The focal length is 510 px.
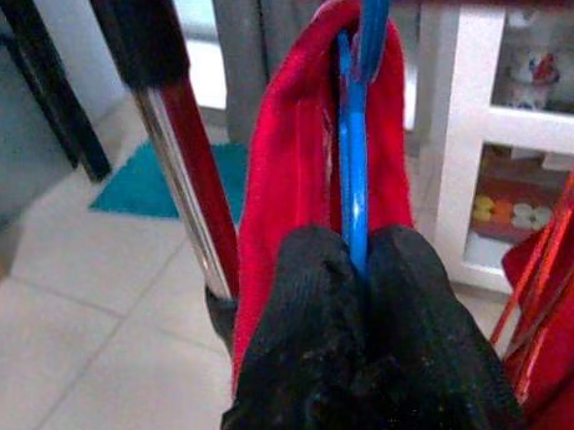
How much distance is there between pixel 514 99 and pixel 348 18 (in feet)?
2.580

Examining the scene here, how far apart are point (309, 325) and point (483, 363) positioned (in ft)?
0.074

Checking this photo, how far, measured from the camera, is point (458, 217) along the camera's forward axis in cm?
89.3

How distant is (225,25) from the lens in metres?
1.078

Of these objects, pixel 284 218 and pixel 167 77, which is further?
pixel 167 77

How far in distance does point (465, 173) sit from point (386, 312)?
810 millimetres

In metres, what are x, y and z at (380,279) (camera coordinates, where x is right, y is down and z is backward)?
(0.015, 0.010, -0.079)

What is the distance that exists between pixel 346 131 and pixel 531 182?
80.2 centimetres

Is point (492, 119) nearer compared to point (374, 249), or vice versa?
point (374, 249)

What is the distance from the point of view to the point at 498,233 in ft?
3.221

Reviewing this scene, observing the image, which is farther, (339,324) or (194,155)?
(194,155)

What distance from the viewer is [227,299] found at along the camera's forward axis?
278 millimetres

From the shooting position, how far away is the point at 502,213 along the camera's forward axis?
3.238ft

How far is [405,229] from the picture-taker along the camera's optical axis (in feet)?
0.297

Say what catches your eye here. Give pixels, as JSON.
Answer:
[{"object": "thin blue plastic hanger", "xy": [360, 127]}]

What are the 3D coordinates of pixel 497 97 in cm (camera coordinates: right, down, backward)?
(35.2, -19.6, -81.2)

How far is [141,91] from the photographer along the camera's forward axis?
0.632 ft

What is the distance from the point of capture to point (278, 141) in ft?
0.430
